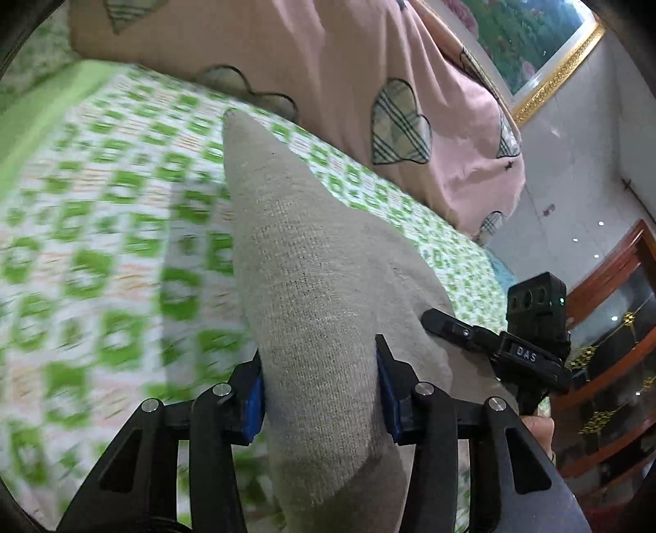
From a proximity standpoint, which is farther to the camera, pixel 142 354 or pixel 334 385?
pixel 142 354

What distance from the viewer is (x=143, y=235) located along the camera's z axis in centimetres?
17.6

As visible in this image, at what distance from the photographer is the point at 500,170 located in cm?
61.1

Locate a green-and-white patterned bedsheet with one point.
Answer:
(102, 245)

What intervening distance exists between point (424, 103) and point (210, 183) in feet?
1.46

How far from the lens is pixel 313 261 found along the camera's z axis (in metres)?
0.11

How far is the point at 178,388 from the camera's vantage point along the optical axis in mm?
143

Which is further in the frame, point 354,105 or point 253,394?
point 354,105

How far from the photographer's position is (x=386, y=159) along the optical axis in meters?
0.50

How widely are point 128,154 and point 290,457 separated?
29.8 cm

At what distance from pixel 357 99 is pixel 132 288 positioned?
0.45m

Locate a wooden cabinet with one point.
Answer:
[606,328]

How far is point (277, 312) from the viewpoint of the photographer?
10.3cm

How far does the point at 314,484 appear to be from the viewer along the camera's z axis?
68 mm

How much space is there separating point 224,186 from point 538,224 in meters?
1.71

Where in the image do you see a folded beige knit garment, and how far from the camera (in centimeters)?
(311,287), 10.6 centimeters

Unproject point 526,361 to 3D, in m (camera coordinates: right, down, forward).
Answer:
(0.154, 0.065, 0.140)

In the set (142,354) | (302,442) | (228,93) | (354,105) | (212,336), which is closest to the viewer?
(302,442)

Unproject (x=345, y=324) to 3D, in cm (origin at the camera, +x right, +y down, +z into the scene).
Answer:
(0.9, 1.9, 10.1)

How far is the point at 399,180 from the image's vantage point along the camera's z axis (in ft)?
1.79
